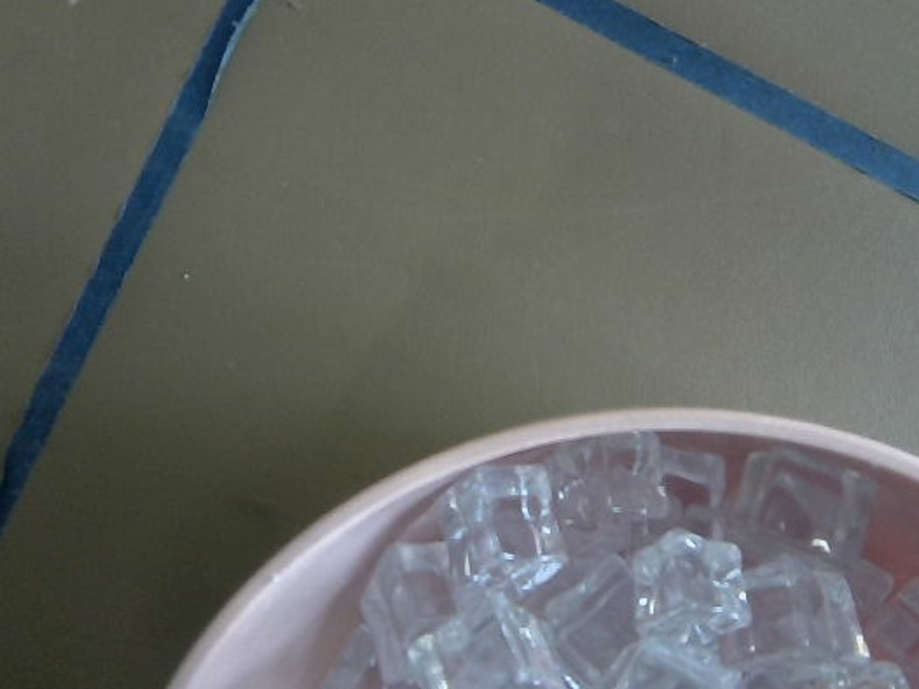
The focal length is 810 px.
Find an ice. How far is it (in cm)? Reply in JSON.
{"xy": [811, 502], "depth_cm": 17.1}
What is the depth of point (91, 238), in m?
0.24
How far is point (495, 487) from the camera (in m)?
0.18
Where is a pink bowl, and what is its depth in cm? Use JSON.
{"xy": [248, 677], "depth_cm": 16.2}
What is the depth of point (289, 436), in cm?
23.7
